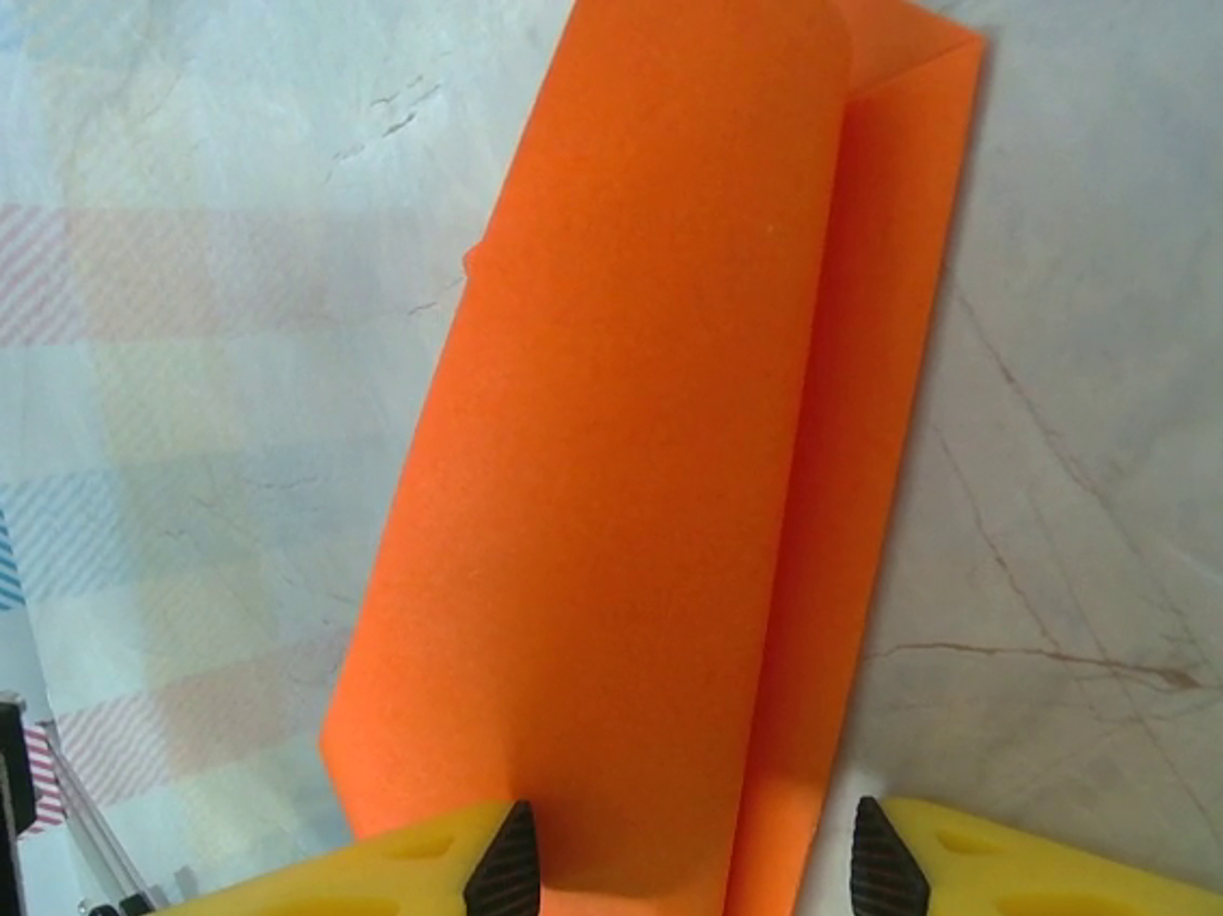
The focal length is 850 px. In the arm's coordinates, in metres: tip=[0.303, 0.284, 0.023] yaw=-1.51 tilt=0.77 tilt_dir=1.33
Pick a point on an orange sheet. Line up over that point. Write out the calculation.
Orange sheet: at (573, 605)
Spot straight below the gripper: (695, 841)
Error right in the picture ≈ -0.009 m
Error up in the picture ≈ 0.028 m
Picture right, in the arm's axes = (cos(yaw), sin(yaw)) = (cos(-1.51), sin(-1.51)) = (0.061, -0.998)
Picture up, in the arm's axes = (-sin(yaw), cos(yaw)) = (0.998, 0.061)
Move = error right * picture right + error up * picture up = -0.009 * (0.061, -0.998) + 0.028 * (0.998, 0.061) = (0.027, 0.011) m
Target = tip + move = (0.303, 0.284) + (0.027, 0.011) = (0.330, 0.295) m
Distance to move = sqrt(0.027^2 + 0.011^2) = 0.029 m
Lined up before the move (within 0.02 m)? 0.029 >= 0.02, so no
